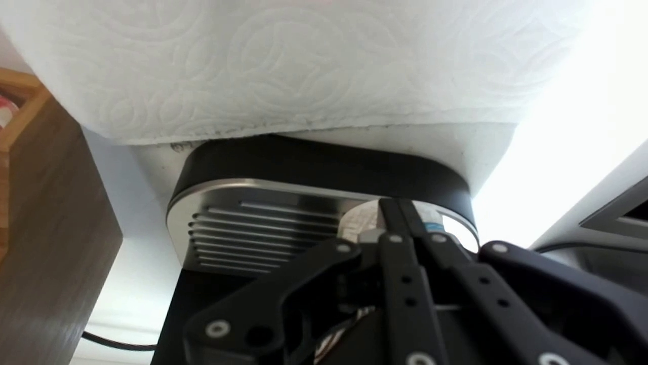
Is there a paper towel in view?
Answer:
Yes, a white embossed paper towel hangs across the top.
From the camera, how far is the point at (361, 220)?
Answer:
approximately 18.5 centimeters
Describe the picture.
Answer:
A black gripper reaches toward a rounded black and silver appliance with a slotted top, with a white paper towel above it and a brown wooden object at the left.
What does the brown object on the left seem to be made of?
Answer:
Wood
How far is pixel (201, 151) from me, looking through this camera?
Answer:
approximately 21.8 centimeters
